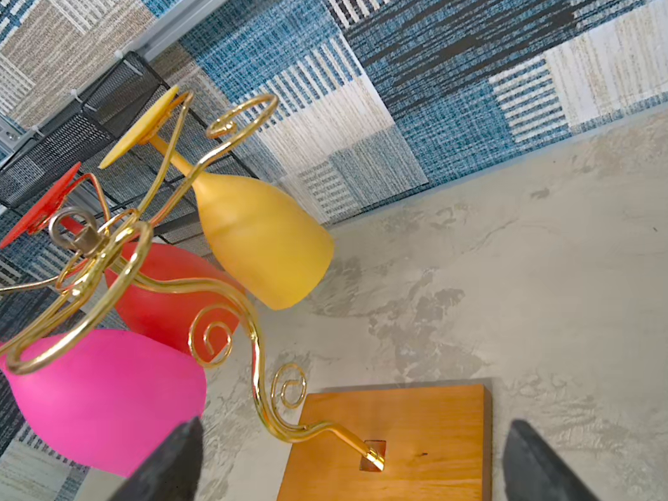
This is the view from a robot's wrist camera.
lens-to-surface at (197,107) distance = 68 cm
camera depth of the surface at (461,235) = 55 cm
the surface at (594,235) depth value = 43 cm
